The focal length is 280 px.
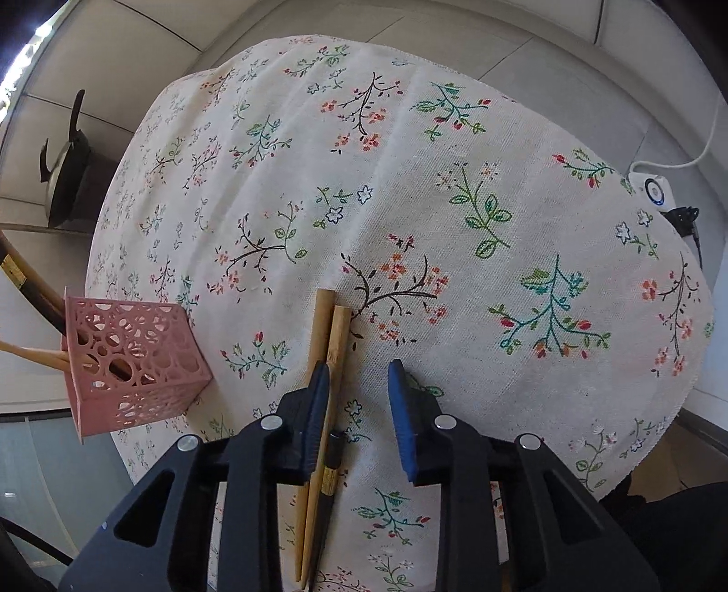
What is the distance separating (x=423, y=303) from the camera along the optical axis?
12.1 cm

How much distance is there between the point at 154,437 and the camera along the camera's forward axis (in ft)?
0.706

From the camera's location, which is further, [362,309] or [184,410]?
[184,410]

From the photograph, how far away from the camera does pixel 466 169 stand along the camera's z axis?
11.3 centimetres

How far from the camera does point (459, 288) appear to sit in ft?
0.377

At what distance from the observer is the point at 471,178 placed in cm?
11.2

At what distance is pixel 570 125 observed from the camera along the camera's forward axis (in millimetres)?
96

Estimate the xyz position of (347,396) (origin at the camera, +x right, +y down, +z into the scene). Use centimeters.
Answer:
(-0.6, 4.7, 13.3)

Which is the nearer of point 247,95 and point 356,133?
point 356,133

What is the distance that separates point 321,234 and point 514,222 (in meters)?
0.094

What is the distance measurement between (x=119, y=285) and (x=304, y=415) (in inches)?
12.51

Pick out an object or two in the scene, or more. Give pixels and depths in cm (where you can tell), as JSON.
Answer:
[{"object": "power strip", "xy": [659, 196]}, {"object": "floral cloth", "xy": [409, 182], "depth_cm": 12.3}, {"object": "black chopstick", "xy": [330, 460], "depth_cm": 12.9}]

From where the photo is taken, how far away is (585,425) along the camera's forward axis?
8.6 cm

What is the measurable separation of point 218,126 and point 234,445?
248 millimetres

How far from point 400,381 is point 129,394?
0.147m

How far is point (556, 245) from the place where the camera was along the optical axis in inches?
3.82

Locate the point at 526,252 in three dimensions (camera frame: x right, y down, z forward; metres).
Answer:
(0.071, -0.021, 0.103)

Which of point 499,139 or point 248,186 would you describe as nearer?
point 499,139
